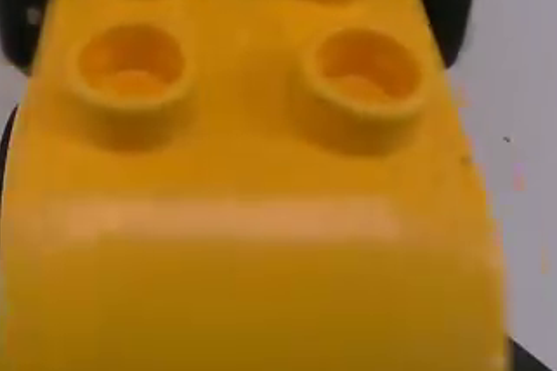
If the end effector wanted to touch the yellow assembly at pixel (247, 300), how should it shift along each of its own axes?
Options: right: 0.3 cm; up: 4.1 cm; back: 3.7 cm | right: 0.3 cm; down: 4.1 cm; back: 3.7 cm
right: 0.3 cm; up: 4.1 cm; back: 3.7 cm

